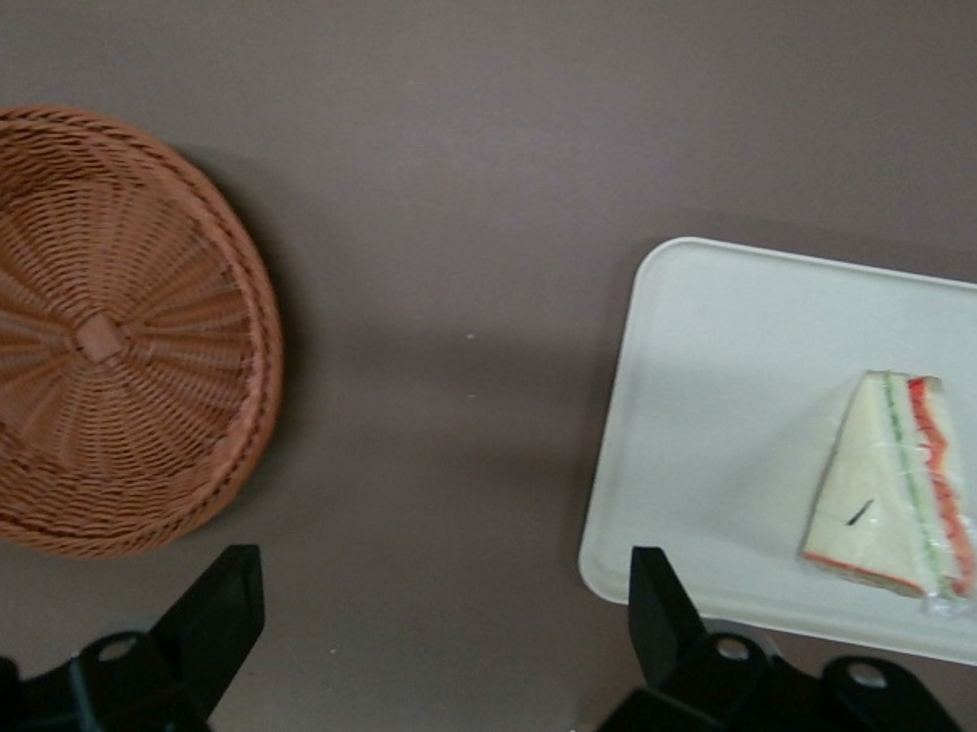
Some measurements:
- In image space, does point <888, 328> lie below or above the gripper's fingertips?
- Above.
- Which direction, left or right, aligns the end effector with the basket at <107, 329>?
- Left.
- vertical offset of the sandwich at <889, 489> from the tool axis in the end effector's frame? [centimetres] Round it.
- Down: 6 centimetres.
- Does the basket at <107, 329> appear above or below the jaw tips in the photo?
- Above.
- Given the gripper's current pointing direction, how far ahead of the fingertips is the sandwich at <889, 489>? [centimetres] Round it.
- 20 centimetres.
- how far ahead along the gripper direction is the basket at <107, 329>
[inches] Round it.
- 11 inches.
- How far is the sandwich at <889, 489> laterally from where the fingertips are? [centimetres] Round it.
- Right: 25 centimetres.
